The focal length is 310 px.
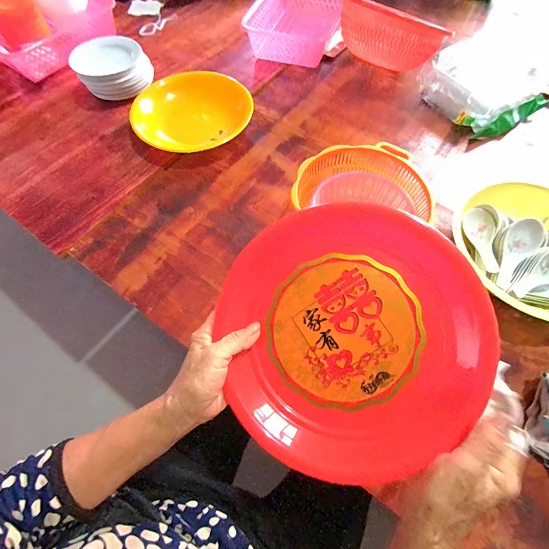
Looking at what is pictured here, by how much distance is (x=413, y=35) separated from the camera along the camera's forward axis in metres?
0.676

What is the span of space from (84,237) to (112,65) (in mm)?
407

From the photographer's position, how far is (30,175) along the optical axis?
612 millimetres

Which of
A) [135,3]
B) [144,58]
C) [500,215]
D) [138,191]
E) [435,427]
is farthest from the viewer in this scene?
[135,3]

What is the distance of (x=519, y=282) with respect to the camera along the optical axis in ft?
1.447

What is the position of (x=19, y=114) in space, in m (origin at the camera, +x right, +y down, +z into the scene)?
(-0.595, -0.374, 0.717)

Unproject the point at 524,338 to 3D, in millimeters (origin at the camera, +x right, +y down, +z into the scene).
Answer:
(375, 96, 461)

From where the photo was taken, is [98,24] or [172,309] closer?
[172,309]

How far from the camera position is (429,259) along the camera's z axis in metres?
0.299

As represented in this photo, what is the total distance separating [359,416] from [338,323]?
9.3 cm

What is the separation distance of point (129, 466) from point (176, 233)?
36.0 centimetres

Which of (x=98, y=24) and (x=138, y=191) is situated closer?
(x=138, y=191)

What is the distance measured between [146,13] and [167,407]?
1.093 m

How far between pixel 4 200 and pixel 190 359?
57.1cm

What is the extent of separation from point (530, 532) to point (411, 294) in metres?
0.321

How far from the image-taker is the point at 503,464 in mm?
248

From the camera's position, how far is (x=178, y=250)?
0.527 meters

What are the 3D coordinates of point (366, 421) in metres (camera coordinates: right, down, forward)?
(0.090, 0.144, 0.300)

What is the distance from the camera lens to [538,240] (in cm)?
45.9

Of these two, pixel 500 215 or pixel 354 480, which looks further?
pixel 500 215

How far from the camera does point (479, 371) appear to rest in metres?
0.268

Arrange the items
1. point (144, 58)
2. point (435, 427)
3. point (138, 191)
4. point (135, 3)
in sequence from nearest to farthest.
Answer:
point (435, 427) < point (138, 191) < point (144, 58) < point (135, 3)

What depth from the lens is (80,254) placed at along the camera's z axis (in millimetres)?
527
